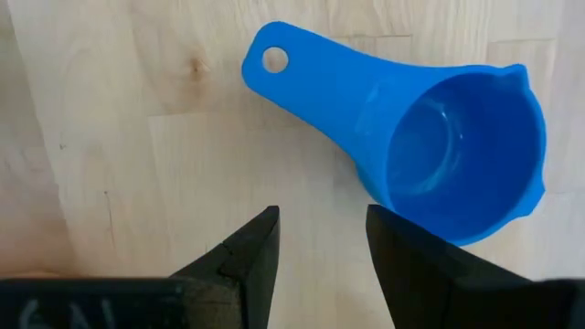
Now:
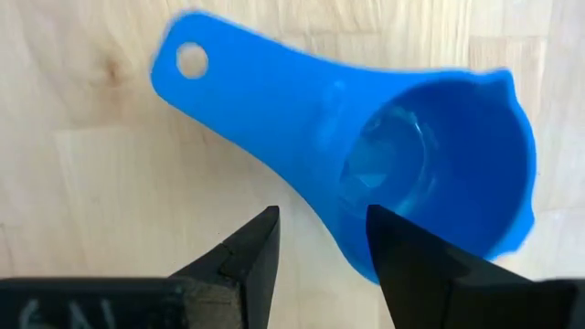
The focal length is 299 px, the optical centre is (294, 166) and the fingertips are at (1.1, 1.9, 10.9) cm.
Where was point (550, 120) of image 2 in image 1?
[560, 113]
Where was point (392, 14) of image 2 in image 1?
[422, 20]
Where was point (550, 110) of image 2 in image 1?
[559, 105]
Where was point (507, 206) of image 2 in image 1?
[518, 183]
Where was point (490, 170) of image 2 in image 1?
[506, 152]
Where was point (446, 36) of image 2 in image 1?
[468, 38]
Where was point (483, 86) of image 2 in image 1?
[501, 80]
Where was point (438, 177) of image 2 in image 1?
[462, 159]
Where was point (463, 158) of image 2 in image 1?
[484, 142]
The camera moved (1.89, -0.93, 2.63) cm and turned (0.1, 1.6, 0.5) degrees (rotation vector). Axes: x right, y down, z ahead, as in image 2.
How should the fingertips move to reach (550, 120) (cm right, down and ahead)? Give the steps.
Same point in image 1: (560, 113)
Lens distortion: small
With the camera's turn undone = (560, 113) rotated by (-0.1, -1.6, -0.5) degrees = (545, 113)
Shift in y = 113 - 120 = -7 px, too small to triangulate
Estimated depth ≈ 16.3 cm
Right of the camera ≈ 14.2 cm
Down from the camera ≈ -2.6 cm
Offset = (right, down, depth) - fingertips = (14.2, -2.6, 16.3) - (1.1, 1.9, 10.9) = (13.1, -4.5, 5.4) cm
If I closed now, would that point be between the fingertips? no
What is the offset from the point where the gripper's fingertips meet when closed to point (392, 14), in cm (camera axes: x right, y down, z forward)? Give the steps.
Same point in image 1: (422, 20)
Lens distortion: small
With the camera's turn undone = (422, 20) rotated by (-0.1, -1.6, -0.5) degrees = (411, 21)
Shift in x = 411 - 392 = 19 px
Pixels from centre = 411 - 294 = 117 px
Depth = (focal length · move right - pixels from centre · move ahead) / shift = (299 · 1.89 - 117 · 2.63) / 19 = (565.11 - 307.71) / 19 = 257.4 / 19 = 13.5 cm
Right of the camera ≈ 4.5 cm
Down from the camera ≈ -7.0 cm
Offset = (right, down, depth) - fingertips = (4.5, -7.0, 13.5) - (1.1, 1.9, 10.9) = (3.4, -8.9, 2.6) cm
If I closed now, would that point be between the fingertips? no
